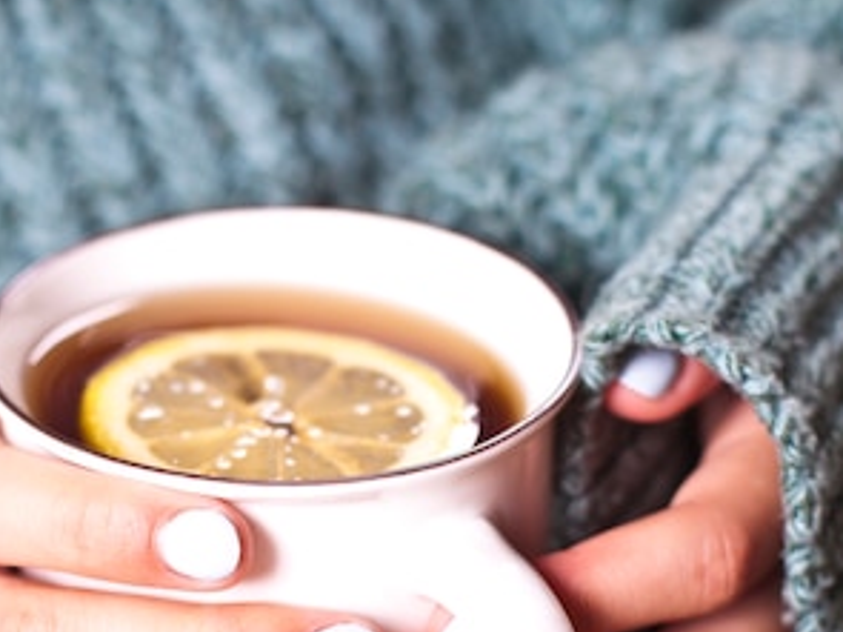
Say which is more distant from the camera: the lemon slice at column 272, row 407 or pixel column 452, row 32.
Pixel column 452, row 32
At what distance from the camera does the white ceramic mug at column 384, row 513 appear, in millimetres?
459 millimetres
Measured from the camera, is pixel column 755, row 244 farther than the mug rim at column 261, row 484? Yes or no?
Yes
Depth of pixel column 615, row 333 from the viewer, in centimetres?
49.7 centimetres
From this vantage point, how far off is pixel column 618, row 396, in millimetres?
511 millimetres
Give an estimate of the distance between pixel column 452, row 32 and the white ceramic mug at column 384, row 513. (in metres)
0.213 metres
